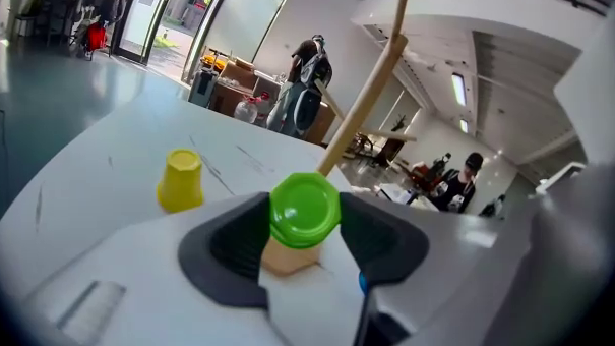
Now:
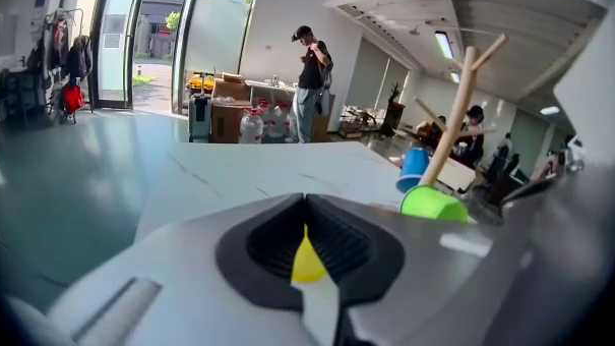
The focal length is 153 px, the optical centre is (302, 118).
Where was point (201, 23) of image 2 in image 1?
[232, 7]
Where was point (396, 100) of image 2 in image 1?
[400, 132]
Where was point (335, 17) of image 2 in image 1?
[359, 36]
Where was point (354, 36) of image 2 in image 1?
[373, 58]
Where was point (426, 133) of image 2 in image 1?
[421, 175]
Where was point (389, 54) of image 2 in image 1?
[405, 86]
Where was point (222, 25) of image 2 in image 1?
[249, 14]
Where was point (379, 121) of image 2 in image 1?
[377, 149]
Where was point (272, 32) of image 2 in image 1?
[294, 33]
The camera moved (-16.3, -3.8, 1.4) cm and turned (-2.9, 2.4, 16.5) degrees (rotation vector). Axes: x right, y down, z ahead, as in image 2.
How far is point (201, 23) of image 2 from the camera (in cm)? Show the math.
Same point in image 1: (232, 7)
Lens distortion: too large to triangulate
Estimated depth ≈ 191.6 cm
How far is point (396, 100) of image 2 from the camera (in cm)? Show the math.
Same point in image 1: (400, 132)
Lens distortion: too large to triangulate
Estimated depth ≈ 498.7 cm
